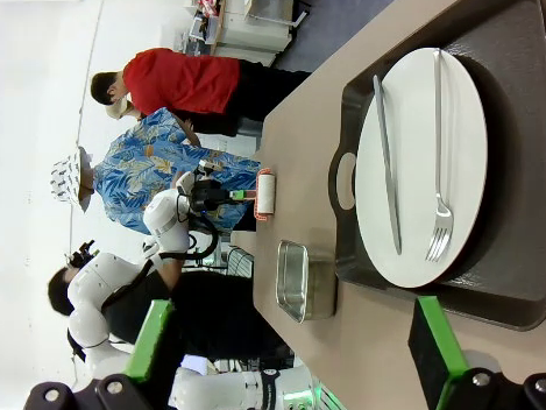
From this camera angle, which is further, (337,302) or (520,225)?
(337,302)

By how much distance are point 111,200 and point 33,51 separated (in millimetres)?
3705

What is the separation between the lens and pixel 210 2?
12.986 feet

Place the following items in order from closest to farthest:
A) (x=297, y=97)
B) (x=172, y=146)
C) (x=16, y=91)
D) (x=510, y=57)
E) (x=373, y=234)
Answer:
(x=510, y=57), (x=373, y=234), (x=297, y=97), (x=172, y=146), (x=16, y=91)

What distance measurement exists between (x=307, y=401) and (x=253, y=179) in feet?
3.485

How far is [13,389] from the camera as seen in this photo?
162.22 inches

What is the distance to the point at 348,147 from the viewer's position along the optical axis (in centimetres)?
61.0

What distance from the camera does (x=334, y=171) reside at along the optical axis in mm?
658

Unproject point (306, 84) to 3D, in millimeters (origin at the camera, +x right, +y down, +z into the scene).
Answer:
(73, -266, 901)

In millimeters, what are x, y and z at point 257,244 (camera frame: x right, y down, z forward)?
(-46, 117, 1262)

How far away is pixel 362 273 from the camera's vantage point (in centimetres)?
55.8

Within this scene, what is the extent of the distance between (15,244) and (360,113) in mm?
4767

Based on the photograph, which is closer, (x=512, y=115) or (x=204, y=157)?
(x=512, y=115)

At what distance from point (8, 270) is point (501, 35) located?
5.116m

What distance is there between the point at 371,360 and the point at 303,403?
64.6 cm

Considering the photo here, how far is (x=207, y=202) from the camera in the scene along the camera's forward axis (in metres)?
1.212

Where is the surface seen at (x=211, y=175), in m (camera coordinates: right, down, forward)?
(-0.273, -0.130, 1.839)

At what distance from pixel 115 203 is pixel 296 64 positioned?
2.898 metres

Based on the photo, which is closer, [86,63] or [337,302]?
[337,302]

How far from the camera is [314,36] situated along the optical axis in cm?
356.5

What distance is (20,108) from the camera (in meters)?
4.157

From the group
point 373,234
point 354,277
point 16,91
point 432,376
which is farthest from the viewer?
point 16,91

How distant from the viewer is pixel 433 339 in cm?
10.9
